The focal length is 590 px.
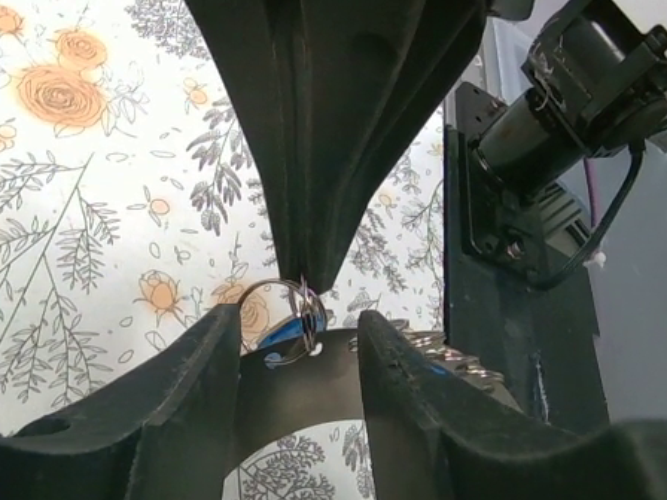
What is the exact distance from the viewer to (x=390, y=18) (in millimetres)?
86

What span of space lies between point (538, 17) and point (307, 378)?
0.630 m

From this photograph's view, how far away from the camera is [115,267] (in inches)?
9.74

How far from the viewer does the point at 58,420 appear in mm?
75

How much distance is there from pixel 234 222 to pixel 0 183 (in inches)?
4.26

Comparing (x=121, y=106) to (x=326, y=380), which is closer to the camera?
(x=326, y=380)

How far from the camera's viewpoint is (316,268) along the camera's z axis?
0.144 metres

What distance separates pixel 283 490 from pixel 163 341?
0.078m

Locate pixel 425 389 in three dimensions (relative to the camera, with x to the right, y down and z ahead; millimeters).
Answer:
(14, 22, 91)

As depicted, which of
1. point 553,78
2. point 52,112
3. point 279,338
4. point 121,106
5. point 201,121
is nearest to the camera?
point 279,338

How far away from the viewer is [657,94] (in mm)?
348

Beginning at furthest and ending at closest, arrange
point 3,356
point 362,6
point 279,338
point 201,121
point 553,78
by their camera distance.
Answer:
point 553,78 → point 201,121 → point 3,356 → point 279,338 → point 362,6

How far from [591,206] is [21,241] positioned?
44.1 cm

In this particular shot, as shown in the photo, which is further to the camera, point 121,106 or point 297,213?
point 121,106

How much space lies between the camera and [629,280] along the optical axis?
0.474m

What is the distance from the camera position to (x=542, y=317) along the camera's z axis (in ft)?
1.266

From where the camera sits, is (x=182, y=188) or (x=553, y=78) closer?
(x=182, y=188)

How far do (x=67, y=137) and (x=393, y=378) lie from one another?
0.236 meters

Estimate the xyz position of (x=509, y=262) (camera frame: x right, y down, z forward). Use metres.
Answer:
(0.117, 0.008, 0.394)

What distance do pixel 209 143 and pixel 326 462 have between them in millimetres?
177

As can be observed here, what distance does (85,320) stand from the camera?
0.228m

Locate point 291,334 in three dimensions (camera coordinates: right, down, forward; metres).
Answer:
(-0.011, 0.022, 0.155)

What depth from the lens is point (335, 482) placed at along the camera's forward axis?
0.245m
